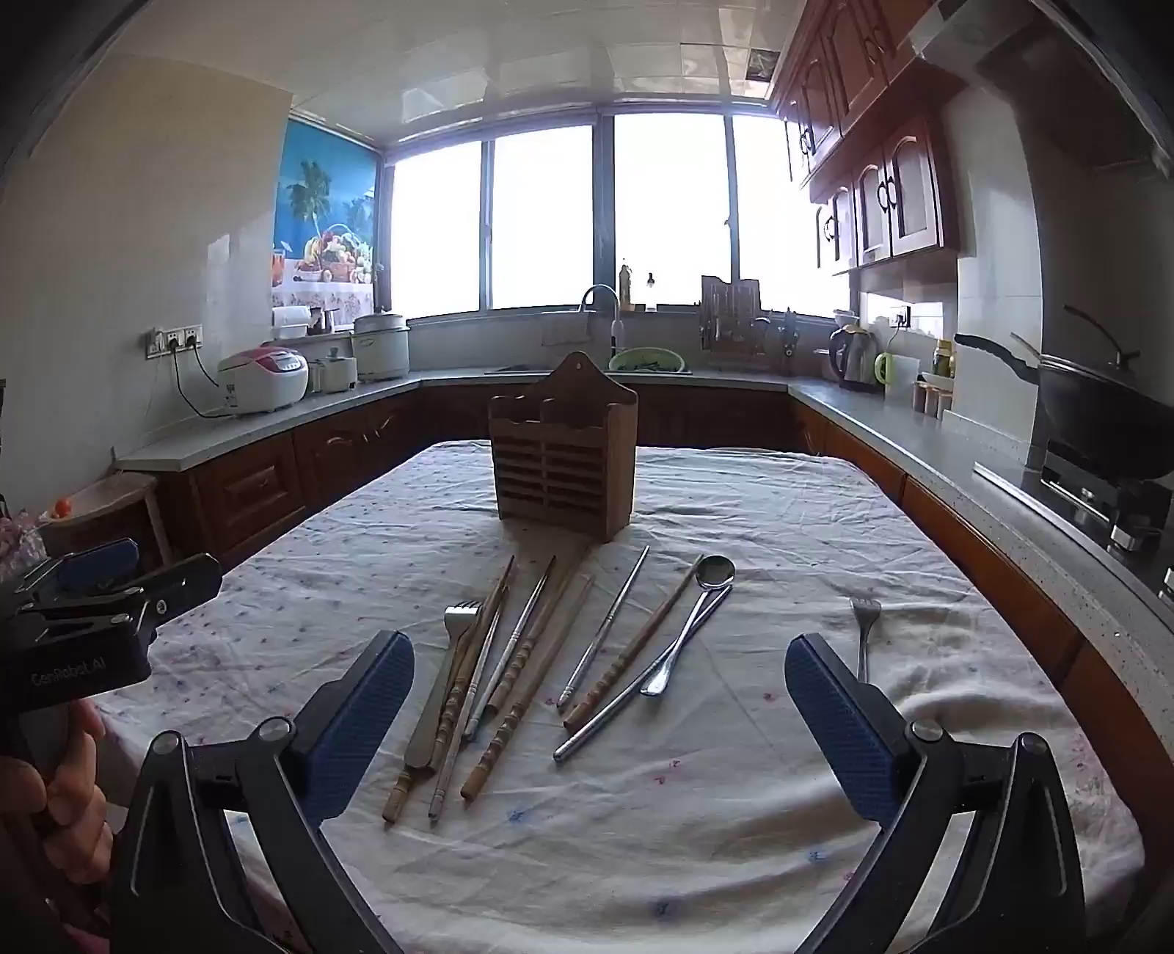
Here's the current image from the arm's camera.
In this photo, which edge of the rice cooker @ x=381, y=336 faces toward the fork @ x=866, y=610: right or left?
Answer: Right.
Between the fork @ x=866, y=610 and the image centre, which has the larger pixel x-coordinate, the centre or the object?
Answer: The object.
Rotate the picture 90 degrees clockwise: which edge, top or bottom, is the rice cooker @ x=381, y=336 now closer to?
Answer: Top.
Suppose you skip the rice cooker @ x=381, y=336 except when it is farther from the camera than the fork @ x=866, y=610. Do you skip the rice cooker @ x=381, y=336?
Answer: No.
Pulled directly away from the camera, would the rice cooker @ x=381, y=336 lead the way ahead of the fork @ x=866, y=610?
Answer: Yes.
